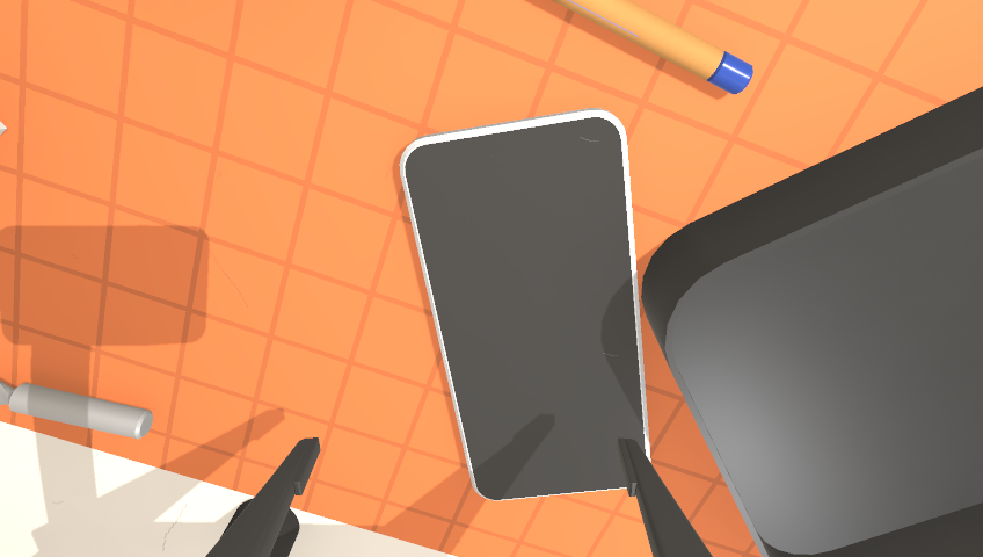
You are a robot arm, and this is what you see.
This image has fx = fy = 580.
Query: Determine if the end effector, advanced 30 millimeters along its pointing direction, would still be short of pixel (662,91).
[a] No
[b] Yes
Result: [b] Yes
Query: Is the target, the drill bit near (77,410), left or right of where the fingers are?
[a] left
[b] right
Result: [a] left
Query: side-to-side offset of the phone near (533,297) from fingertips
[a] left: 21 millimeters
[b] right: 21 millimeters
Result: [b] right: 21 millimeters
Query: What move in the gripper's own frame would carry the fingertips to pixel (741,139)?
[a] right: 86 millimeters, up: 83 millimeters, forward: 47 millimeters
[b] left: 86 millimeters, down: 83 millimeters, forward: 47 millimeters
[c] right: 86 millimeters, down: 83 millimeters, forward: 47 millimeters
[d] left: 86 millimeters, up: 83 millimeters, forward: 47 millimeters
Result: [a] right: 86 millimeters, up: 83 millimeters, forward: 47 millimeters
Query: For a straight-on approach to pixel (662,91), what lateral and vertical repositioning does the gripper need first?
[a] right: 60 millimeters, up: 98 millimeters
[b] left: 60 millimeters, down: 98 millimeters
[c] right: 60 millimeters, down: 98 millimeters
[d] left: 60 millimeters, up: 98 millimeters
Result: [a] right: 60 millimeters, up: 98 millimeters
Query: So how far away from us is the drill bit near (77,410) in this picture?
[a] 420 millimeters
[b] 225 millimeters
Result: [b] 225 millimeters
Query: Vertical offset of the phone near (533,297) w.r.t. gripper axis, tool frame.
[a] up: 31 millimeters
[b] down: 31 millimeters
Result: [a] up: 31 millimeters
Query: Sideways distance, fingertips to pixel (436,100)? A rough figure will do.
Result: Left: 11 millimeters.
